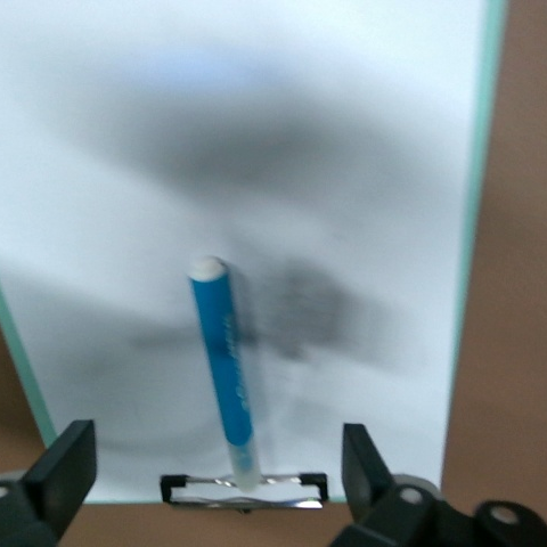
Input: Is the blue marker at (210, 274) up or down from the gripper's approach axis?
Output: Up.
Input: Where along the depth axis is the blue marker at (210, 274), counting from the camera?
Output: About 0.190 m.
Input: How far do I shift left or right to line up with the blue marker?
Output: Left: 0.007 m.
